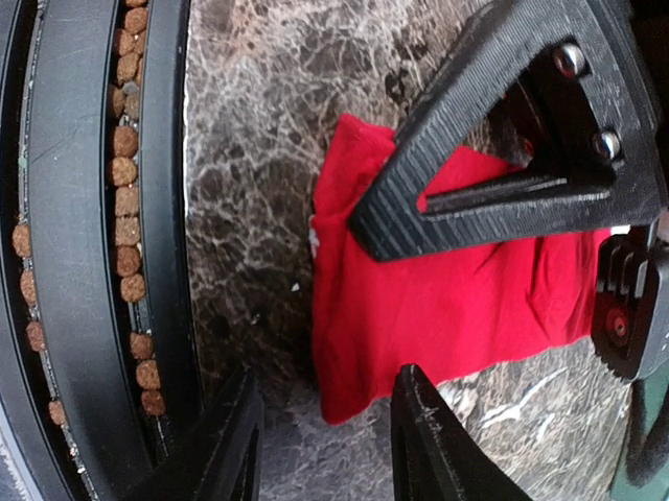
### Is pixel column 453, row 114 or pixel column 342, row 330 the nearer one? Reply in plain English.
Pixel column 453, row 114 is nearer.

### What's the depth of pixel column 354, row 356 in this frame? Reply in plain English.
That's 0.093m.

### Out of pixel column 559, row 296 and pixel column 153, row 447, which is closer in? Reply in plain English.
Pixel column 153, row 447 is nearer the lens.

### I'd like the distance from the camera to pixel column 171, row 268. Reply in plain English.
Close to 0.082m.

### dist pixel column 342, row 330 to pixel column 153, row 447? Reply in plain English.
The distance is about 0.065m.

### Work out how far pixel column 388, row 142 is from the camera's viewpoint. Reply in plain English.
I'd estimate 0.081m.

